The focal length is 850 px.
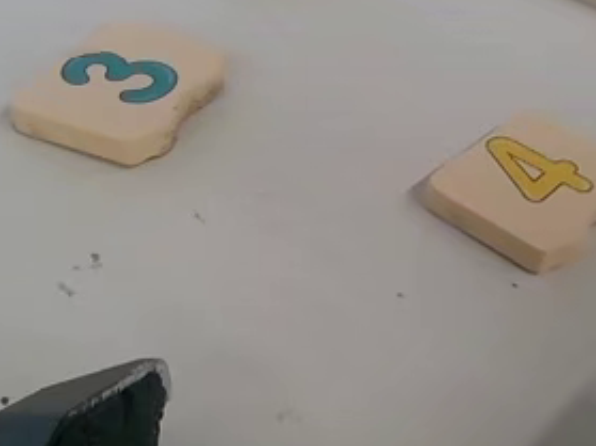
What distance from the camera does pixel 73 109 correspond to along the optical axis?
15.0 cm

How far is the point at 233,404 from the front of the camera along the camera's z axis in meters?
0.11

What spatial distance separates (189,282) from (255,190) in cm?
2.3

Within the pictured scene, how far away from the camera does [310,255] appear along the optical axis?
130mm

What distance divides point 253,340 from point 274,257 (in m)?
0.02

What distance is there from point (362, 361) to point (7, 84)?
8.4cm

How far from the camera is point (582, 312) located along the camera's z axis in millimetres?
126

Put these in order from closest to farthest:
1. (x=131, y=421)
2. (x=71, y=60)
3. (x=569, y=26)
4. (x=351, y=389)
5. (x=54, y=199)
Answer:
(x=131, y=421) < (x=351, y=389) < (x=54, y=199) < (x=71, y=60) < (x=569, y=26)

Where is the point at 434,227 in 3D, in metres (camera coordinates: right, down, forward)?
(0.023, 0.001, 0.138)

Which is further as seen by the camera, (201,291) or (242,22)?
(242,22)

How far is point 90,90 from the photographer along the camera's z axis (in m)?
0.15

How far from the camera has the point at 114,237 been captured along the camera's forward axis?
0.423ft

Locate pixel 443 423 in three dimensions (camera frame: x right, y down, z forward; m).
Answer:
(0.019, 0.027, 0.108)

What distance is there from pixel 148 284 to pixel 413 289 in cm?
3.9

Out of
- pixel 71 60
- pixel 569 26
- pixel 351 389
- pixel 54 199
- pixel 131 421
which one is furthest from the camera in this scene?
pixel 569 26

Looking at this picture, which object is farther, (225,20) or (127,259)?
(225,20)

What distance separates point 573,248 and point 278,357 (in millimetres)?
55

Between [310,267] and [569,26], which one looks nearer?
[310,267]

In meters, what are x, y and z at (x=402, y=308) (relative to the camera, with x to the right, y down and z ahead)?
(0.016, 0.013, 0.124)

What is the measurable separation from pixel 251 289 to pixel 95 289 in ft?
0.07

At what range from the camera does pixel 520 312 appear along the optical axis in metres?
0.12

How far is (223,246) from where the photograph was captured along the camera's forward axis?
0.13m

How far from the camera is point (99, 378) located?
9.0 centimetres
